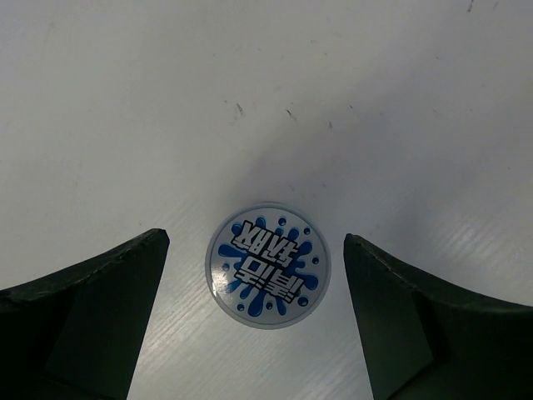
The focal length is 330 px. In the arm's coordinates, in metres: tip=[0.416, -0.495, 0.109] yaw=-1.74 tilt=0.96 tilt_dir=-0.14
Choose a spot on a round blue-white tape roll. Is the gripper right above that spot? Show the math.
Round blue-white tape roll: pixel (267, 257)
Going straight down, the gripper lands at: (255, 238)
Gap right in the picture ≈ 0.006 m
Gap up in the picture ≈ -0.010 m
Picture right, in the arm's axes = (cos(yaw), sin(yaw)) = (cos(-1.74), sin(-1.74)) = (-0.168, -0.986)
Picture up, in the arm's axes = (-sin(yaw), cos(yaw)) = (0.986, -0.168)
Move = gap right · picture right + gap up · picture up = 0.006 · (-0.168, -0.986) + (-0.010) · (0.986, -0.168) = (-0.011, -0.004) m
Goal = tip + move = (0.416, -0.495) + (-0.011, -0.004) = (0.405, -0.499) m
Length of the move = √((-0.011)² + (-0.004)²) = 0.012 m
Lined up (within 0.02 m)? 0.012 < 0.02, so yes
